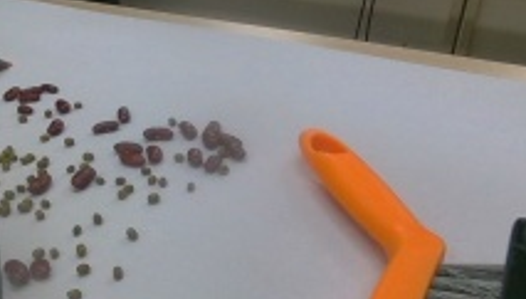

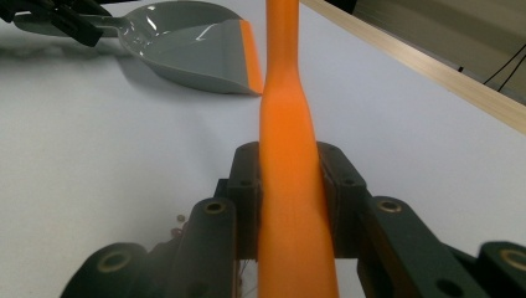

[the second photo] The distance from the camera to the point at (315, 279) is 2.5 inches.
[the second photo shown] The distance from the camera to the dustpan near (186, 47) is 13.2 inches.
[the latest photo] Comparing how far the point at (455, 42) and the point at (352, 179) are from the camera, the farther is the point at (455, 42).
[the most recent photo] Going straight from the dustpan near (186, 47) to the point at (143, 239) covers 9.8 inches.
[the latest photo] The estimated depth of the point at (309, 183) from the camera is 3.1 inches.
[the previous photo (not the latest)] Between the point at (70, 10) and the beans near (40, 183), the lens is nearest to the beans near (40, 183).
